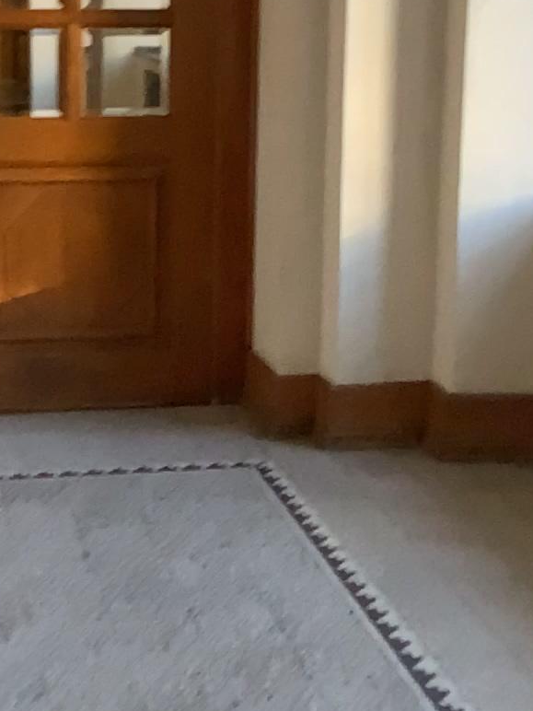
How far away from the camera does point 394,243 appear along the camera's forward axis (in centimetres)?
492

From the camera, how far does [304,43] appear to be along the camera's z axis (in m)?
4.81

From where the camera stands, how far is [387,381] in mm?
5004

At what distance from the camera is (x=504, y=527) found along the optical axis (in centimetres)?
439

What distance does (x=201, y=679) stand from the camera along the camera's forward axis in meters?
3.40

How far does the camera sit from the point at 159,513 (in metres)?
4.38

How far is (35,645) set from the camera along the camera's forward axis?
352 centimetres
